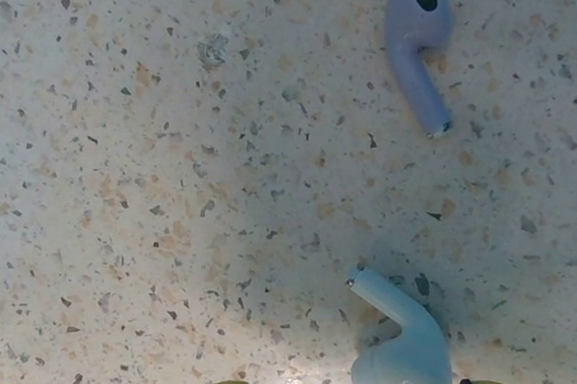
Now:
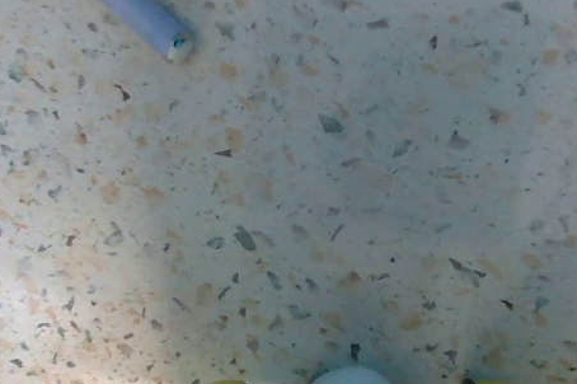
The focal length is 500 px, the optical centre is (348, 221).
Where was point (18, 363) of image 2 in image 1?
[172, 315]
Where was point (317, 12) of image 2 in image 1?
[552, 143]
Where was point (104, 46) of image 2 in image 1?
[373, 102]
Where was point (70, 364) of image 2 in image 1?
[220, 331]
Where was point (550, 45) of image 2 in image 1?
out of view
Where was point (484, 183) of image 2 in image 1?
out of view
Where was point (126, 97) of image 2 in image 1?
[373, 145]
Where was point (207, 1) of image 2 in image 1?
[471, 103]
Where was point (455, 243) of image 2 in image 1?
out of view
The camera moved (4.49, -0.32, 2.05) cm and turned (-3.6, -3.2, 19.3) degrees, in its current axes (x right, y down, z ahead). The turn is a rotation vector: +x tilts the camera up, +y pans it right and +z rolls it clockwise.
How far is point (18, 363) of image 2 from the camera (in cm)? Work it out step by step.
In image 1: (172, 315)
Lens distortion: small
Without the rotation = (172, 315) rotated by (3.6, 3.2, -19.3) degrees = (239, 329)
Disparity in x = 239 - 18 = 221 px
Pixels from centre = 239 - 348 = -109 px
Depth = (focal length * move right - pixels from centre * move ahead) / disparity = (500 * 4.49 - (-109) * 2.05) / 221 = (2245 - (-223.45)) / 221 = 2468.45 / 221 = 11.2 cm
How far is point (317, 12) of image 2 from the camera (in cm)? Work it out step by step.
In image 1: (552, 143)
Lens distortion: small
Without the rotation = (552, 143) rotated by (3.6, 3.2, -19.3) degrees = (544, 38)
Disparity in x = 544 - 317 = 227 px
Pixels from centre = 544 - 348 = 196 px
Depth = (focal length * move right - pixels from centre * move ahead) / disparity = (500 * 4.49 - 196 * 2.05) / 227 = (2245 - 401.8) / 227 = 1843.2 / 227 = 8.1 cm
